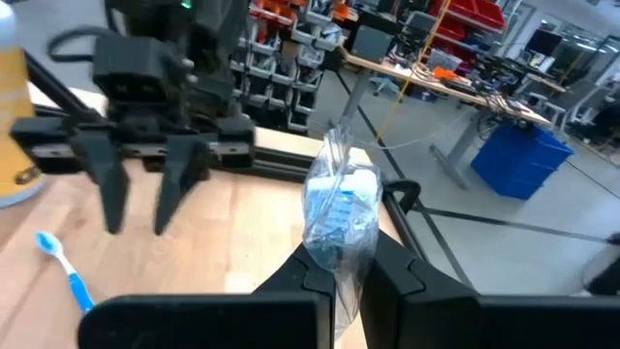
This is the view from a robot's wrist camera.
**Question:** depth from camera for the plastic-wrapped toothbrush at (341, 209)
Measure in m.
**Answer:** I'd estimate 0.08 meters.

**Question:** Need depth of the point at (529, 149) from the camera. Measure in m.
**Answer:** Roughly 2.65 meters from the viewpoint.

**Question:** Which of the point at (312, 269) or the point at (362, 60) is the shorter distance from the camera?
**Answer:** The point at (312, 269), I think.

**Question:** Next: the point at (529, 287) or the point at (513, 143), which is closer to the camera?
**Answer:** The point at (529, 287) sits closer.

**Question:** Given the point at (43, 268) and the point at (515, 286), return the one closer to the camera.
**Answer:** The point at (43, 268) is nearer.

**Question:** Straight-line distance, the point at (529, 149) to the plastic-wrapped toothbrush at (341, 209), in m?
**Answer:** Close to 3.17 meters.

